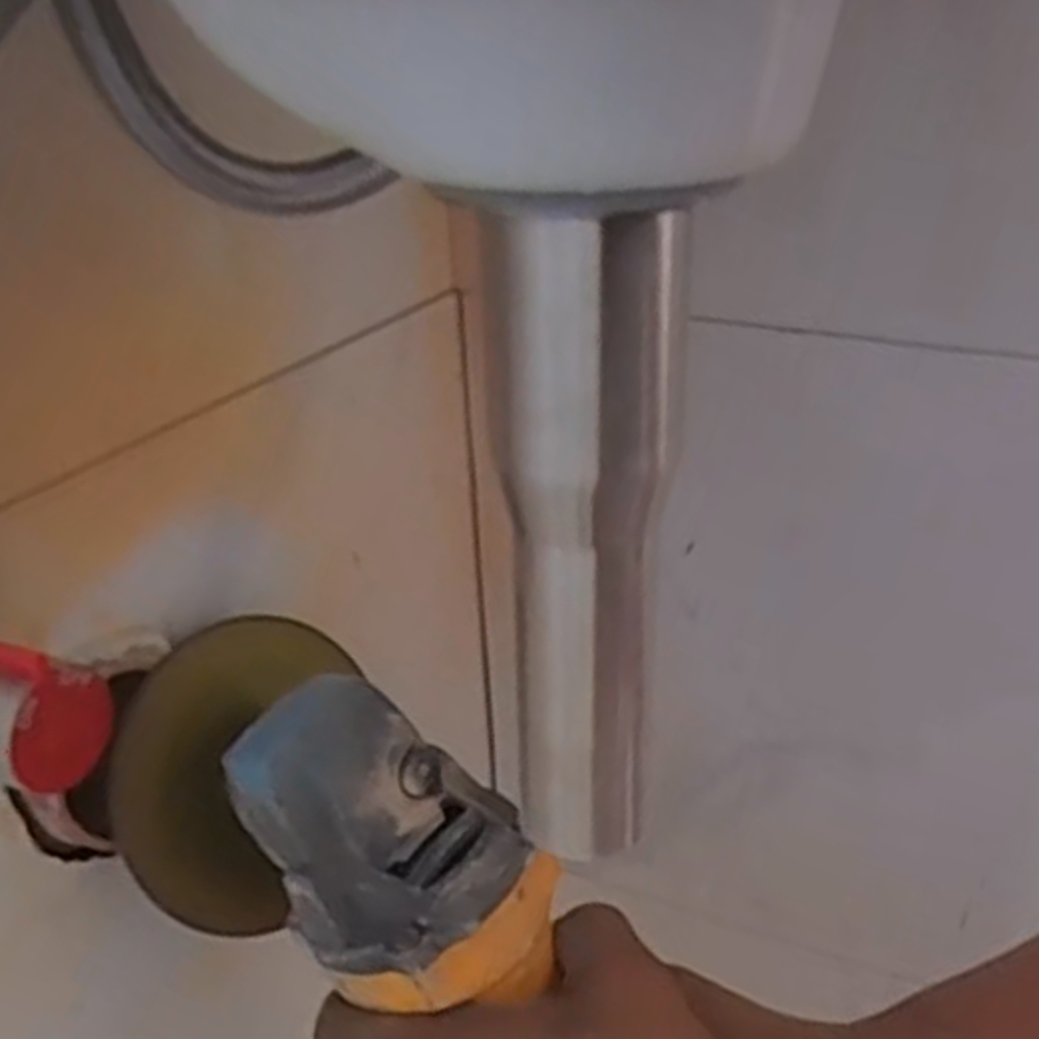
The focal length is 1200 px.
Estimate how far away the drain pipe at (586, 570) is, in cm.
24.7
